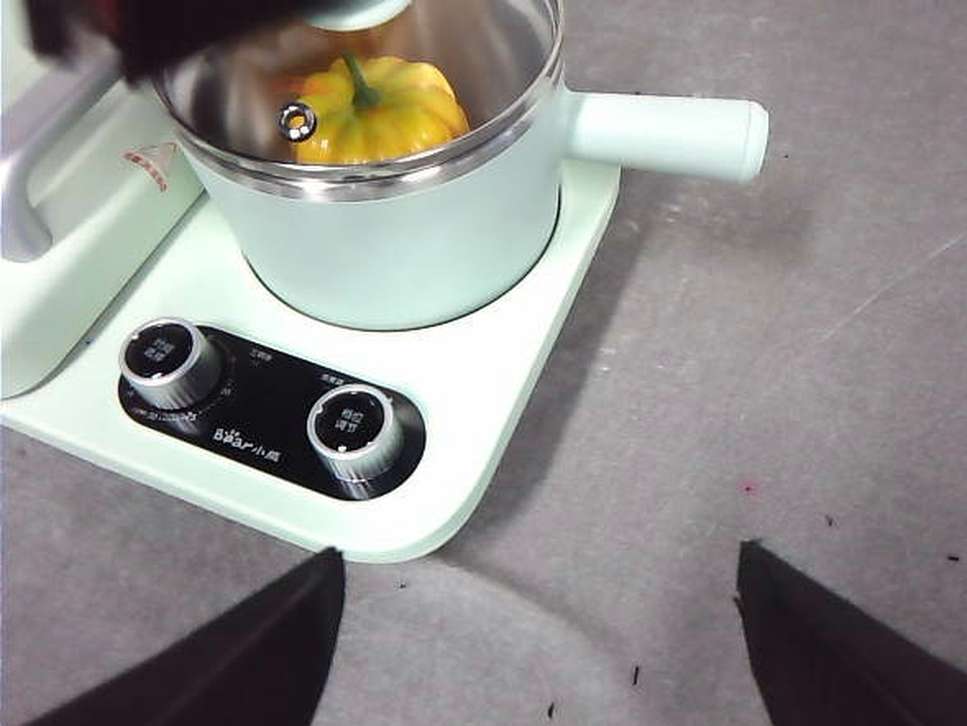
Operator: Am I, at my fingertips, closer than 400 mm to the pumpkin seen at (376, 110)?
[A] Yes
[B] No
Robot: [A] Yes
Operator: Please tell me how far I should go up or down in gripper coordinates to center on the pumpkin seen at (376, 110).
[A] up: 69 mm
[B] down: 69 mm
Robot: [A] up: 69 mm
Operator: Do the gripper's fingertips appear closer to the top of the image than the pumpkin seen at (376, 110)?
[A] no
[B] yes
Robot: [A] no
